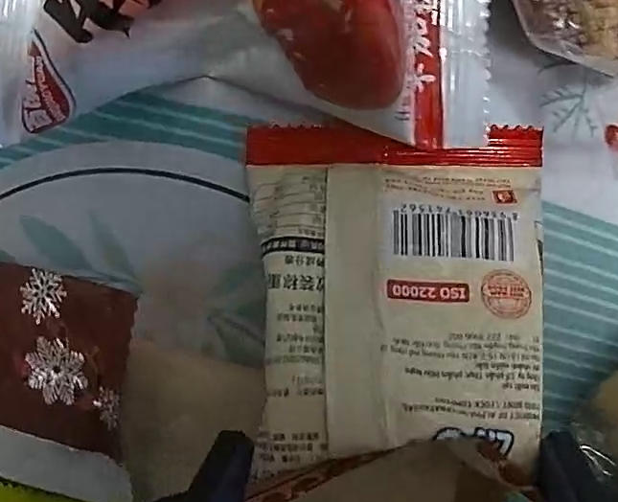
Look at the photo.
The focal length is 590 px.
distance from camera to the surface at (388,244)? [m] 0.121 m
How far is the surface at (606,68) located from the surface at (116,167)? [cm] 10.9 cm
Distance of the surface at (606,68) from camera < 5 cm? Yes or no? no
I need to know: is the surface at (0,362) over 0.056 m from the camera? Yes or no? yes
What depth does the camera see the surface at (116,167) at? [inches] 5.2 in
